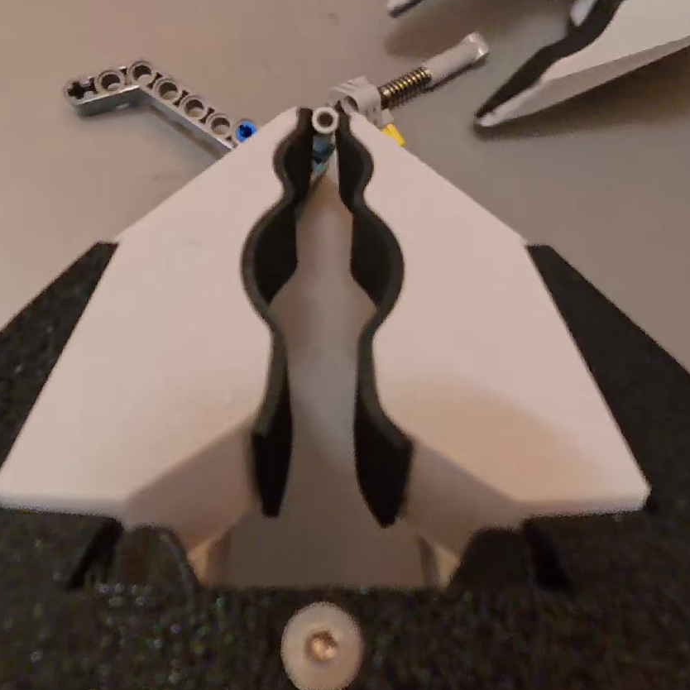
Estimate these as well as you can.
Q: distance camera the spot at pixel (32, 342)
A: Looks like 8.2 cm.
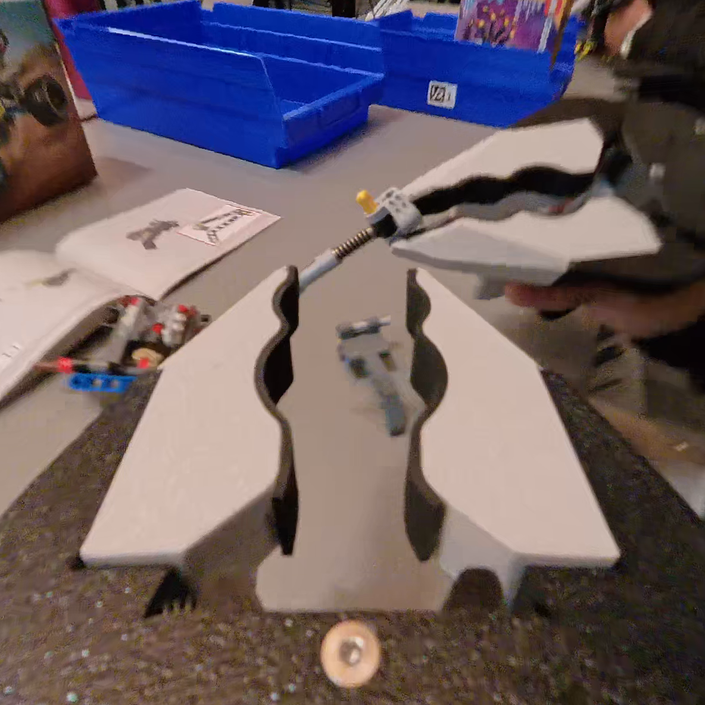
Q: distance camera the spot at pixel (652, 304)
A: Looks like 22.1 cm.
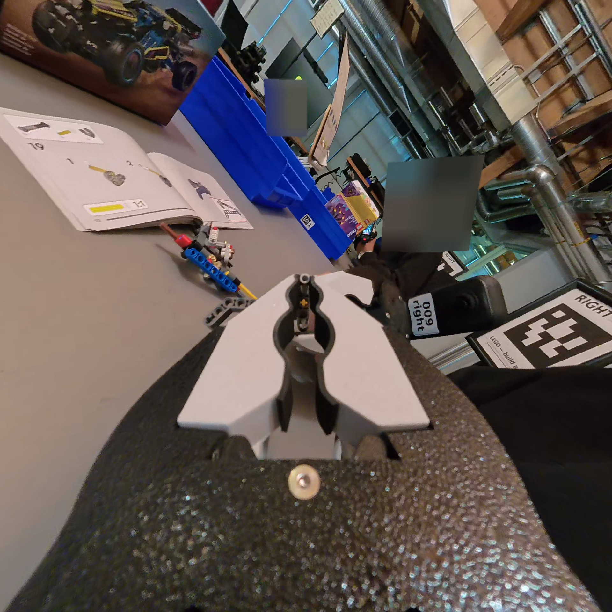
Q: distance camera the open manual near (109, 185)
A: Looks like 20.4 cm.
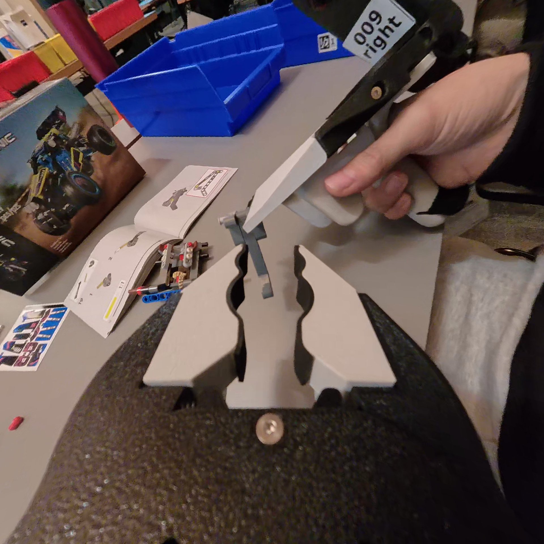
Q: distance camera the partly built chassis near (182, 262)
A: Looks like 24.3 cm.
